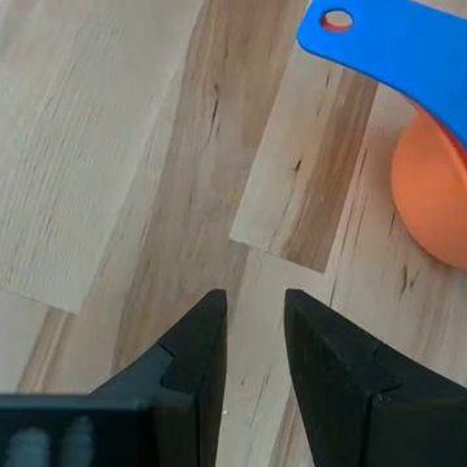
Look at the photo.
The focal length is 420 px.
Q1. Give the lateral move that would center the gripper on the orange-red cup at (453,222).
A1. Should be 0.074 m right.

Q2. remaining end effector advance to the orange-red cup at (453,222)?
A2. 0.049 m ahead.

